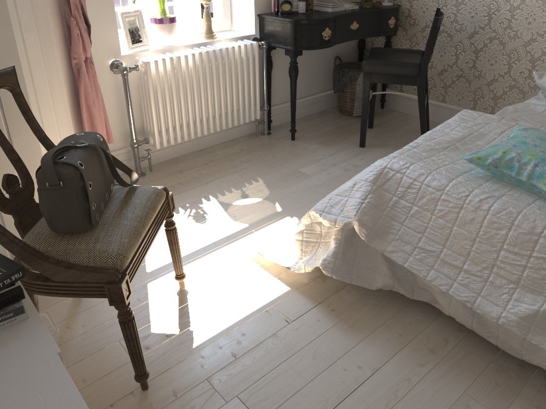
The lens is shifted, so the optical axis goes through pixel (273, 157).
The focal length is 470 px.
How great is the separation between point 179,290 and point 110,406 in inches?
20.6

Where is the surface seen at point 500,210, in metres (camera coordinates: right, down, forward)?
(0.71, 0.16, 1.47)

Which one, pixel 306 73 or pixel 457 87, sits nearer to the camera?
pixel 457 87

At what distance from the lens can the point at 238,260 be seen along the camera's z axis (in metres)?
2.03

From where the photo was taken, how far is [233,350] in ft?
5.20

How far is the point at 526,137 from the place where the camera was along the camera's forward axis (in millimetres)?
1607

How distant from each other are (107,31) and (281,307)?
67.1 inches

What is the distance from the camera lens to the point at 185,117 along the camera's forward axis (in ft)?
9.20

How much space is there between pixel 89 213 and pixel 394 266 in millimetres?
1068

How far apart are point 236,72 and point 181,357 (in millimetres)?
1878

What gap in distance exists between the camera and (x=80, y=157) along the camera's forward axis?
4.41ft

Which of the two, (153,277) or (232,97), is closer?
(153,277)

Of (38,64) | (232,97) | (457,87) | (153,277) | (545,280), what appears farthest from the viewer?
(457,87)

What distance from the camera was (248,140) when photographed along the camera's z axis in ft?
10.8

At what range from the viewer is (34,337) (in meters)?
1.06

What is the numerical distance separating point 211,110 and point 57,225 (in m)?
1.67

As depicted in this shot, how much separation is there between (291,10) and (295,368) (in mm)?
2457

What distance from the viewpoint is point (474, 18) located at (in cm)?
315

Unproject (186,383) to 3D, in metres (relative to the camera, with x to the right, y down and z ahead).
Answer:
(-0.27, 0.71, 1.47)

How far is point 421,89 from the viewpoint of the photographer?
286 cm

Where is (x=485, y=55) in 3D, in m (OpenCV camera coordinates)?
(1.43, -0.68, 3.16)

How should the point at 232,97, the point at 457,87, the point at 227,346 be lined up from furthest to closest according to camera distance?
the point at 457,87 → the point at 232,97 → the point at 227,346

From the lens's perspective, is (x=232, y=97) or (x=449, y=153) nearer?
(x=449, y=153)
